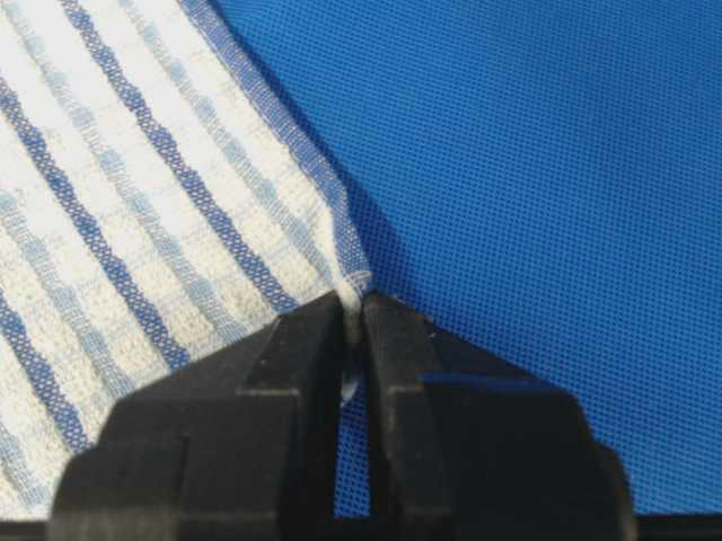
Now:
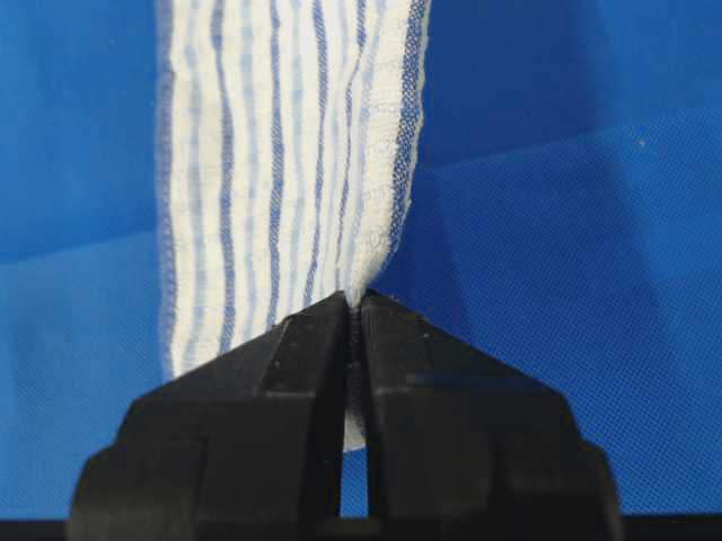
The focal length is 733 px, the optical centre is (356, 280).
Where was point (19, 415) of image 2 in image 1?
out of view
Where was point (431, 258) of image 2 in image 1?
out of view
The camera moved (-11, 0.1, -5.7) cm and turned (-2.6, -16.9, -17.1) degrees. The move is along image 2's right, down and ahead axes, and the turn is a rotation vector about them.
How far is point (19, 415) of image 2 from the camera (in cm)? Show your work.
Match in image 1: out of view, so can't triangulate
Depth by eye ≈ 26.9 cm
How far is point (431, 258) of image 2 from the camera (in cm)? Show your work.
Match in image 1: out of view, so can't triangulate
Depth by eye ≈ 25.8 cm
